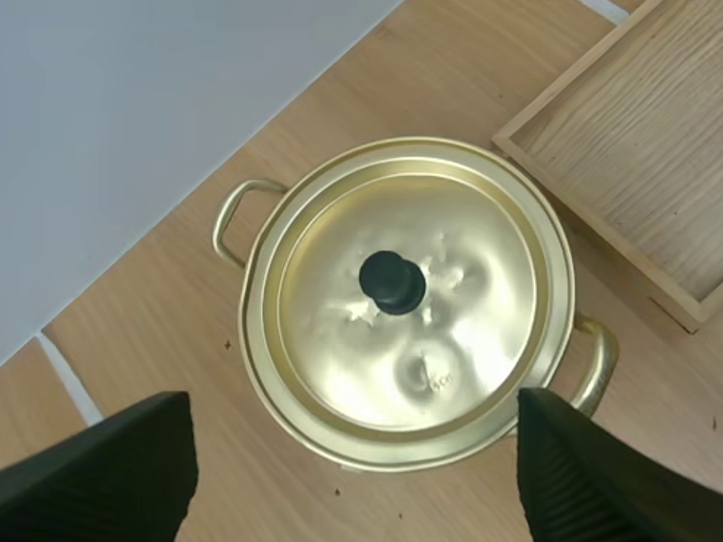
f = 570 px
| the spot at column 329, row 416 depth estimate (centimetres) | 27.8 |
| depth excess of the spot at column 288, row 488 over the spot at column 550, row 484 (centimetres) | 25.3 |
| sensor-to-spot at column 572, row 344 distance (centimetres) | 31.6 |
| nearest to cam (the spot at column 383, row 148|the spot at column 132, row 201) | spot at column 383, row 148 |
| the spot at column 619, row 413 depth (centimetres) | 29.7 |
